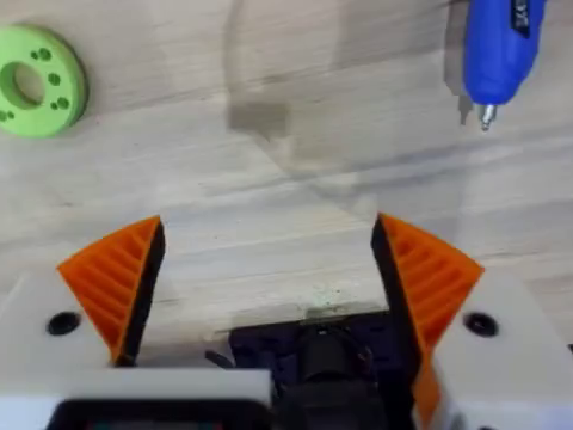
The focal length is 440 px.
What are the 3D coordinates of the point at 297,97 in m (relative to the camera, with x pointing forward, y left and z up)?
(0.359, -0.009, 0.097)

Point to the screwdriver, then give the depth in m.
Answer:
(500, 54), 0.303 m

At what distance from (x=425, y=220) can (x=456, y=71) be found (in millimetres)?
131

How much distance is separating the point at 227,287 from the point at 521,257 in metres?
0.281

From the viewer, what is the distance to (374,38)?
0.339 m

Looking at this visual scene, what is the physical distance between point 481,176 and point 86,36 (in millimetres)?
349

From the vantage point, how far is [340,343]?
1.422 ft

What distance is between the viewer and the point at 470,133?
0.370 meters

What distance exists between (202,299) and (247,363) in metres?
0.088

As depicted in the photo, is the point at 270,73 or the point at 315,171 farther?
the point at 315,171

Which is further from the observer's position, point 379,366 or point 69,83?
point 379,366

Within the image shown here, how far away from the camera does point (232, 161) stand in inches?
15.17

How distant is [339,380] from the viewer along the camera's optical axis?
0.397 m

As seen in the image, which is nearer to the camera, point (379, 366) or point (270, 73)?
point (270, 73)

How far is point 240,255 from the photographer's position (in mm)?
427

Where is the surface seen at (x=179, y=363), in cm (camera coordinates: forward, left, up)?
(49.6, 12.3, -17.0)

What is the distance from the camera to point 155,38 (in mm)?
341

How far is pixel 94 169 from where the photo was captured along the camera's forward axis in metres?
0.391
